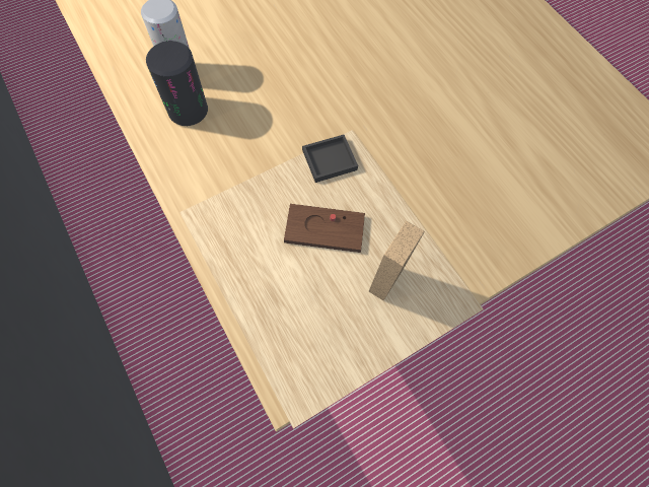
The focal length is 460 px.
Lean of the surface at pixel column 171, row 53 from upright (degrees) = 90°
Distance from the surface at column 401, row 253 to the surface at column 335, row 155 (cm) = 27.2 cm
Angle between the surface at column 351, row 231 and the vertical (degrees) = 90°
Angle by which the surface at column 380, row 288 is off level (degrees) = 90°
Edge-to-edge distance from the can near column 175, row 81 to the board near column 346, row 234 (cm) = 21.6 cm
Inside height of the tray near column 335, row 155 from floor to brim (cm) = 1.0 cm
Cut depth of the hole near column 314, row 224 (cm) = 0.4 cm
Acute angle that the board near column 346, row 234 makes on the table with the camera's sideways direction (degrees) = 7°
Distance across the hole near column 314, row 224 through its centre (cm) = 3.0 cm
